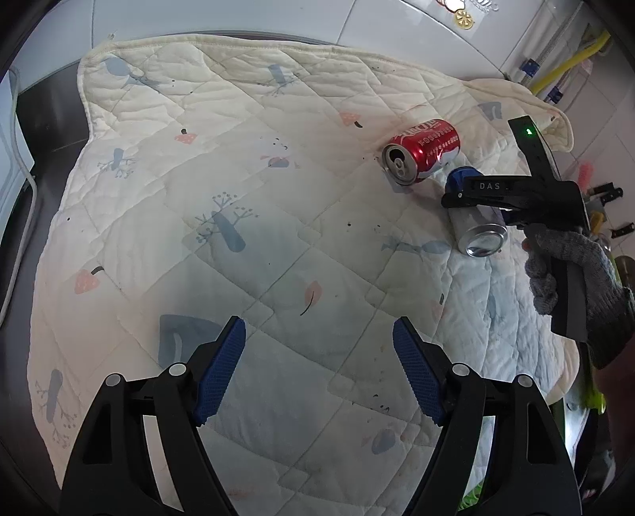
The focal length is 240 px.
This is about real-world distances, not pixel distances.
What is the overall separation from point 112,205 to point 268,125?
0.193 m

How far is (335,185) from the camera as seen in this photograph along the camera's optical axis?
0.802ft

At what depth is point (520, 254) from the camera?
1.048 feet

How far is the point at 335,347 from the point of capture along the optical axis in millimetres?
165

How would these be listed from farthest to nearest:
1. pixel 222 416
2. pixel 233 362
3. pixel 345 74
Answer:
pixel 345 74 → pixel 222 416 → pixel 233 362

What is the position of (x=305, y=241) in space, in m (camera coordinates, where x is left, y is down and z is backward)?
(0.011, -0.013, -0.201)

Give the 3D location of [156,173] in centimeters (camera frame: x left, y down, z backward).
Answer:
(15.6, -7.9, -18.6)

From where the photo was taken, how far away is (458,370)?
0.069 metres

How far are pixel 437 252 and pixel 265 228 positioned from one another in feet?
0.595

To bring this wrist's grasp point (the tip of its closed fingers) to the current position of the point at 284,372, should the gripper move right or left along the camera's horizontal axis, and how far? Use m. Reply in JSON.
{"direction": "left", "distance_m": 0.023}

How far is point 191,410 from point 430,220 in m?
0.288

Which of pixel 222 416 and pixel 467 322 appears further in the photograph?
pixel 467 322

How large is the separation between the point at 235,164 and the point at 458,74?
404 mm

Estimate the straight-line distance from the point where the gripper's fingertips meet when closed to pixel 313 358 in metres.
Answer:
0.044

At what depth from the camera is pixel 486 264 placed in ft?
0.887

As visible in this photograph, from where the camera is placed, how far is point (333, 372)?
0.511ft

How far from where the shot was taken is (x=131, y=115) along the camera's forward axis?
0.188m

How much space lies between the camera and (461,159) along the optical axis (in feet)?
1.046

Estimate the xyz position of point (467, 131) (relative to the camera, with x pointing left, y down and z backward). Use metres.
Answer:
(-0.236, -0.199, -0.301)

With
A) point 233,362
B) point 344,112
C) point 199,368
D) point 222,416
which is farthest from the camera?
point 344,112

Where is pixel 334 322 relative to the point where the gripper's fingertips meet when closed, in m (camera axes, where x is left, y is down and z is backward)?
(-0.011, 0.013, -0.044)

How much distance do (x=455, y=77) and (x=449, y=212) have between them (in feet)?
0.882

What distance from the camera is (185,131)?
0.719 feet

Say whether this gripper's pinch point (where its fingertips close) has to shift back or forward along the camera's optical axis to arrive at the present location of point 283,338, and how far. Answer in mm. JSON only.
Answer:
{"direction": "forward", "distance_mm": 27}

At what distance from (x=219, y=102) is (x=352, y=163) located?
0.581 ft

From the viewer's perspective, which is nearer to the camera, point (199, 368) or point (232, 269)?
point (199, 368)

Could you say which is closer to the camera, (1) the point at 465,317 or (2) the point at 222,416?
(2) the point at 222,416
